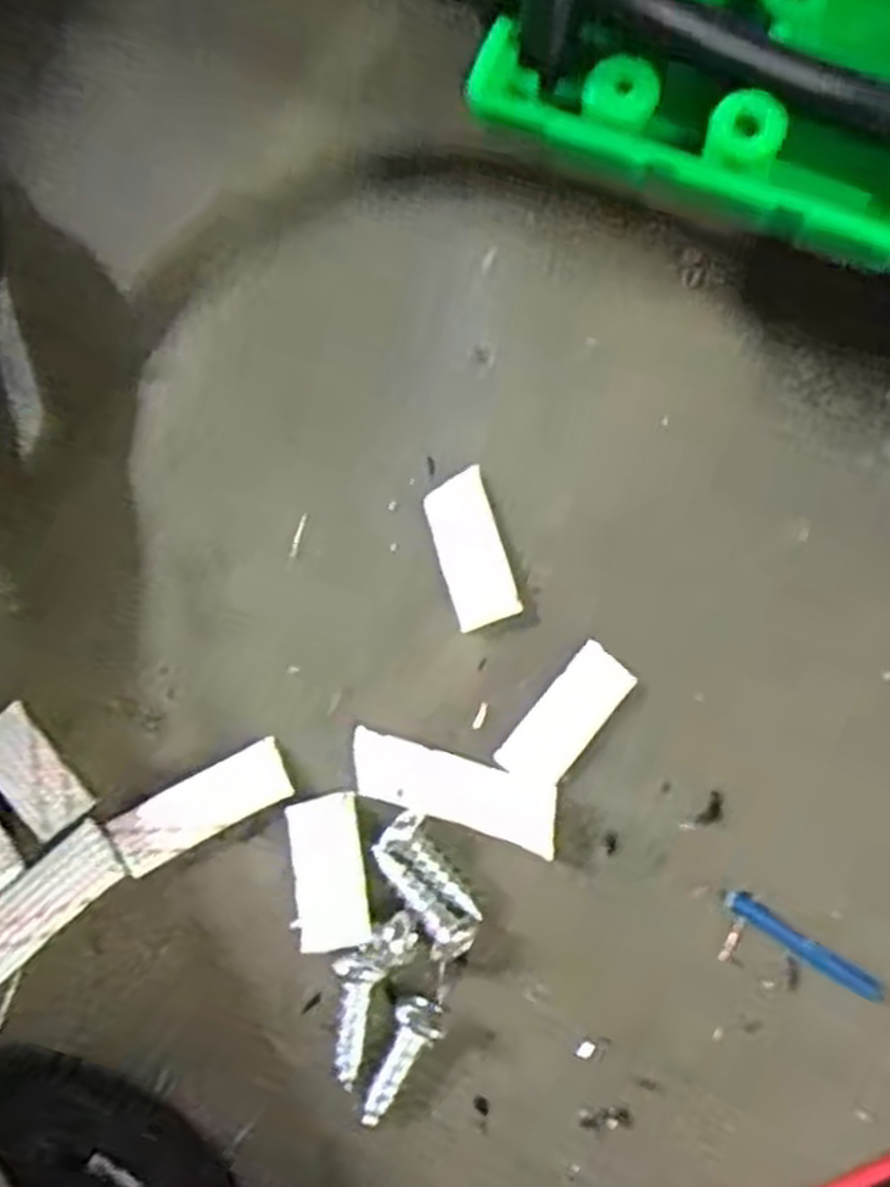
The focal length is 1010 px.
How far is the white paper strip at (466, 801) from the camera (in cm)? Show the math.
Opposite edges: (353, 756), (554, 825)
Actual size ≈ 2.4 cm
Apparent size = √((554 − 353)² + (825 − 756)²) = 213 px
Depth = focal length × actual size / apparent size = 1010 × 2.4 / 213 = 11.4 cm
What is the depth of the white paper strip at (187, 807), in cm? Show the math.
Opposite edges: (115, 852), (283, 761)
Actual size ≈ 2.2 cm
Apparent size = √((283 − 115)² + (852 − 761)²) = 191 px
Depth = focal length × actual size / apparent size = 1010 × 2.2 / 191 = 11.6 cm
